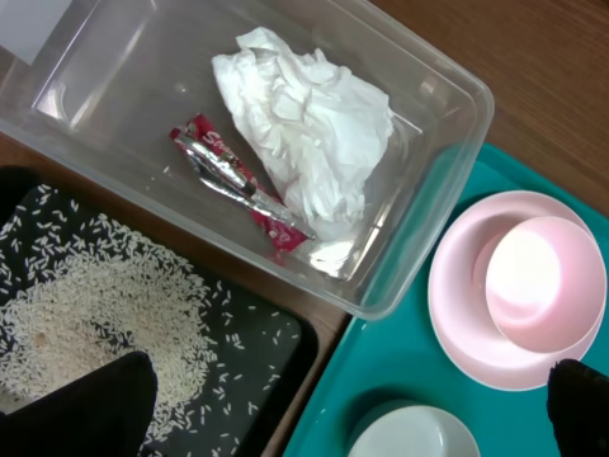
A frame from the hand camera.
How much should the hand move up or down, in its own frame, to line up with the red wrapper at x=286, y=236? 8.3 cm down
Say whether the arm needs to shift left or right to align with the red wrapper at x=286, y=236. left
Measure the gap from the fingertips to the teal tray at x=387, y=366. 29.7 cm
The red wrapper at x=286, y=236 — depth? 34.1 cm
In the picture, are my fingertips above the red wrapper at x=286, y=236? no
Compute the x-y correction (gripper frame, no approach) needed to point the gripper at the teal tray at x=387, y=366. 3.0 cm right, then 20.5 cm down
